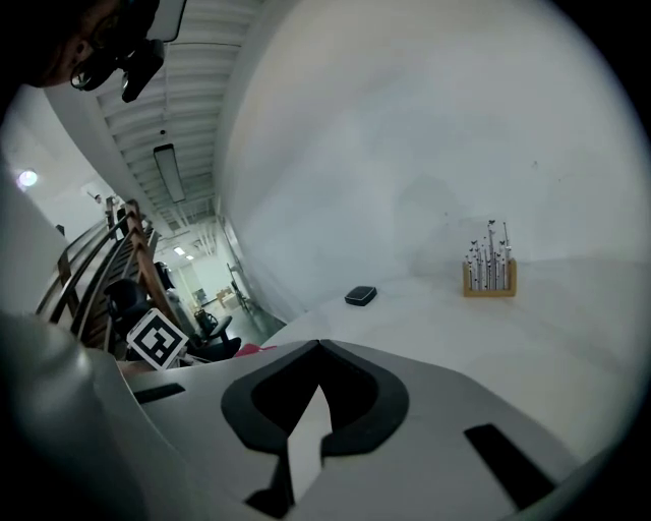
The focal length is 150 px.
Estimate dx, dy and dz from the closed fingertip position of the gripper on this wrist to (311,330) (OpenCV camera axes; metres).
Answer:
(-0.021, 0.108, 0.240)

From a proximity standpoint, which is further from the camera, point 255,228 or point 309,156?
point 255,228

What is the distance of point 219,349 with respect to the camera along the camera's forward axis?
0.901 metres

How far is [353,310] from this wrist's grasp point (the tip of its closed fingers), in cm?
27.4

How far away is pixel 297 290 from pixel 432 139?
1.101 meters

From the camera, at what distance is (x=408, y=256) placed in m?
0.436

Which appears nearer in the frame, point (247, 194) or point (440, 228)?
point (440, 228)

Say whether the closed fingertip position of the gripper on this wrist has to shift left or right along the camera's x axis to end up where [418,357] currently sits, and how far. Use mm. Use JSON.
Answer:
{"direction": "right", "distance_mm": 145}

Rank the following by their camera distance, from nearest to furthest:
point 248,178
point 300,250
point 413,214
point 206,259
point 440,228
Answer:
1. point 440,228
2. point 413,214
3. point 300,250
4. point 248,178
5. point 206,259

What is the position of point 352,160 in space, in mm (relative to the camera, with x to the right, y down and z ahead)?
(92, -327, 430)

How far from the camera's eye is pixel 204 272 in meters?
2.976

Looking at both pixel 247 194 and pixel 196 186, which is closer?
pixel 247 194

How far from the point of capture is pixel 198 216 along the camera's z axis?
2487 mm

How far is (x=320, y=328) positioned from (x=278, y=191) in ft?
2.474

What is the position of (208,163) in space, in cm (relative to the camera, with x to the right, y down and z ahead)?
(-155.9, -134.3, 155.8)

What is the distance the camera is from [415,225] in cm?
38.4

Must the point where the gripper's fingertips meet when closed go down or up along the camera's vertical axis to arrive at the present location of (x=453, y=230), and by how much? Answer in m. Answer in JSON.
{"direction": "up", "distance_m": 0.135}

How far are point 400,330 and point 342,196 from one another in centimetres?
45.6

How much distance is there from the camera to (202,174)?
169.3 cm

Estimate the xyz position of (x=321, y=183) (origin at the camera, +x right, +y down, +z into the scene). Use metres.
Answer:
(-0.006, -0.309, 0.559)

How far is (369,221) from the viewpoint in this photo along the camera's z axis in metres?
0.486

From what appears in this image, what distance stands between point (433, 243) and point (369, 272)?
25.8cm

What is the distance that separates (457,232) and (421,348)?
0.302m

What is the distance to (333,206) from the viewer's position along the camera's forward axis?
1.862 ft

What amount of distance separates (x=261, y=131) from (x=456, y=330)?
112.9 centimetres

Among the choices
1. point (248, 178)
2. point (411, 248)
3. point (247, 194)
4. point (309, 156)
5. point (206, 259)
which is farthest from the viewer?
point (206, 259)

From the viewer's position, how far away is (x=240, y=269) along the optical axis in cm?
258.4
